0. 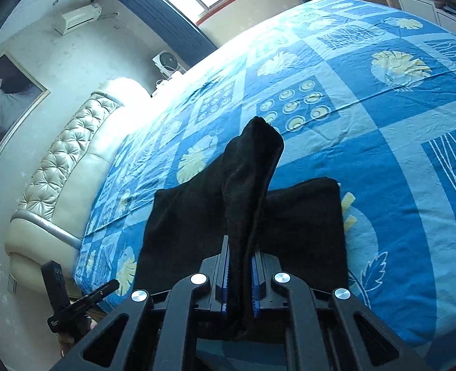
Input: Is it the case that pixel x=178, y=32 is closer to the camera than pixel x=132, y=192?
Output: no
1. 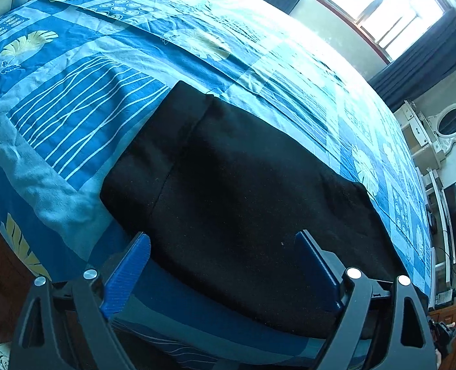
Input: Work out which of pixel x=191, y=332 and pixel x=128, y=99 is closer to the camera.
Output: pixel x=191, y=332
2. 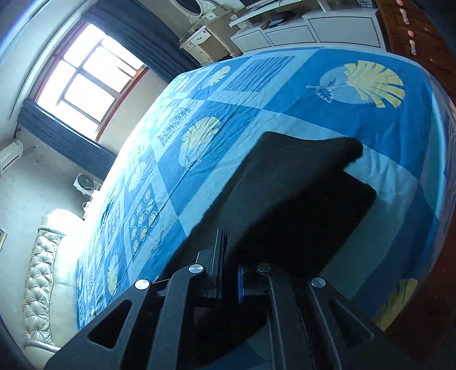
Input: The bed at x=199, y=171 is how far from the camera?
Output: 12.0in
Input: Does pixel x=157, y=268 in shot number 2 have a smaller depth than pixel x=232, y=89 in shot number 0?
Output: yes
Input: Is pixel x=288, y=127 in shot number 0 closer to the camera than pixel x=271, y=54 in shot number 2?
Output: yes
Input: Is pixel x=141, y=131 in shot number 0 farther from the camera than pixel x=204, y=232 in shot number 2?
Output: yes
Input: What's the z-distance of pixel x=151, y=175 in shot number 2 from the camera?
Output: 18.3in
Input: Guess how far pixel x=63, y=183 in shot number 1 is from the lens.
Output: 4.9in
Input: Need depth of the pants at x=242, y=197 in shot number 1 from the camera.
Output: 6.5in
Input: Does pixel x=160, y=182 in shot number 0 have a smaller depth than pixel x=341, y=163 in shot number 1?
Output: no
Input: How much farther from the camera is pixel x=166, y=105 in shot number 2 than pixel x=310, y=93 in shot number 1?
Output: 17.3in
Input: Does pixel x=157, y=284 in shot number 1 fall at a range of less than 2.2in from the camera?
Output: no
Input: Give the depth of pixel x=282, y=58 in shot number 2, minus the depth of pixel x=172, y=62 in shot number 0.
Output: -80.6in
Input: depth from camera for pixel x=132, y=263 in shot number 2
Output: 13.5in
